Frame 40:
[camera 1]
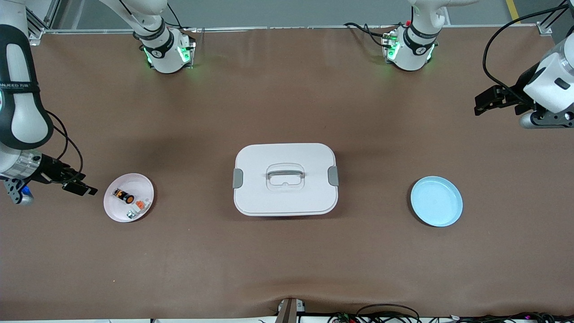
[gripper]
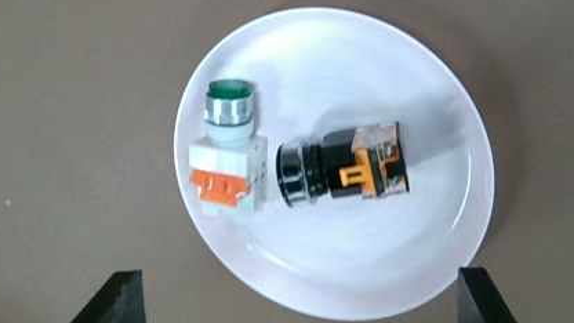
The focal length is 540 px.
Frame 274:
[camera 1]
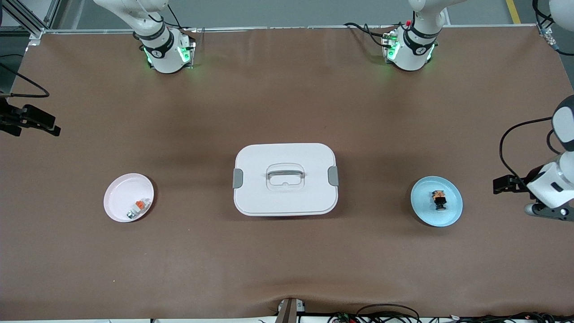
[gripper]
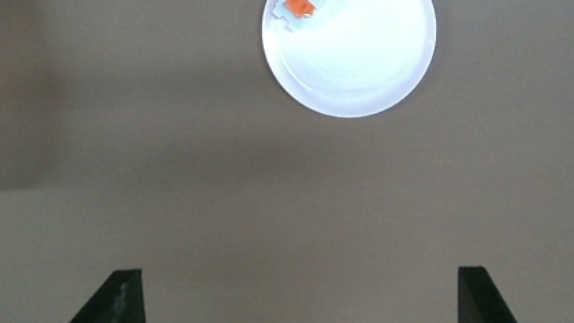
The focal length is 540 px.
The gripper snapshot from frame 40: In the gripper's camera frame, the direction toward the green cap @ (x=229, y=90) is up.
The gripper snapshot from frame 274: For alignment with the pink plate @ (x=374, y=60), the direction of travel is right.
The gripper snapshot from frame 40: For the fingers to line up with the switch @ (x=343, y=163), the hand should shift 1.5 cm to the right.
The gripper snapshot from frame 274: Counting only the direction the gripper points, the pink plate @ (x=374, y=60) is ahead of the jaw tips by 42.8 cm.
